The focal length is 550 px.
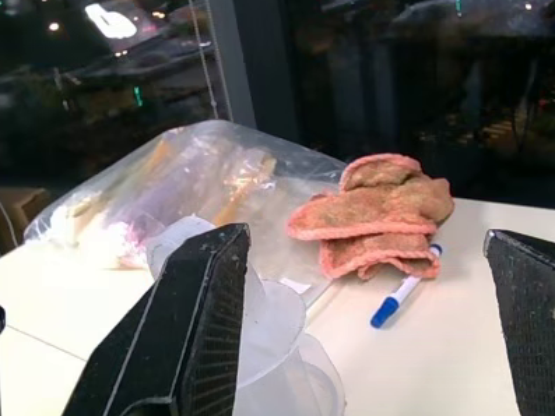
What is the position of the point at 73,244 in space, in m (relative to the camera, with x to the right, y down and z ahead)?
(-0.240, 0.044, 0.653)

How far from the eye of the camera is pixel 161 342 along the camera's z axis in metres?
0.066

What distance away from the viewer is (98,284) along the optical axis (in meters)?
0.640

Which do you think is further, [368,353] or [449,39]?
[449,39]

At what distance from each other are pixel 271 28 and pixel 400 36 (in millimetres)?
238

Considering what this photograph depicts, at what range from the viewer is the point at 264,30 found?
1035mm

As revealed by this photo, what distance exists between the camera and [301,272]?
1.792 ft

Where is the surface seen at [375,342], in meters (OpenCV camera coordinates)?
(0.081, 0.111, 0.452)

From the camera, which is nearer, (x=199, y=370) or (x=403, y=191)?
(x=199, y=370)

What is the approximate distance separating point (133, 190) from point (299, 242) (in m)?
0.220

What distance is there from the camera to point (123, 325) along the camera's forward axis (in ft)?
0.227

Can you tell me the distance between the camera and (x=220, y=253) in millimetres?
82

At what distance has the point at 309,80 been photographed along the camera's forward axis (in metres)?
1.092

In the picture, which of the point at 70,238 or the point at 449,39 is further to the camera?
the point at 449,39

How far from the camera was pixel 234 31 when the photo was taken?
1020mm

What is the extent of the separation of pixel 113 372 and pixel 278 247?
52.3 centimetres

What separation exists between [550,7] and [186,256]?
3.117ft

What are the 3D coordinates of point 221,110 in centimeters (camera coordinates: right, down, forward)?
(-11.3, -19.8, 113.6)

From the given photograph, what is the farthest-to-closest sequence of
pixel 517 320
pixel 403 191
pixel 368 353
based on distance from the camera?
1. pixel 403 191
2. pixel 368 353
3. pixel 517 320

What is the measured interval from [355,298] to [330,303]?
0.024m

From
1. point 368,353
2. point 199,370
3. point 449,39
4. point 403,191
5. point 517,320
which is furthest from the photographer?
point 449,39

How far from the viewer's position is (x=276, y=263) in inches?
22.25
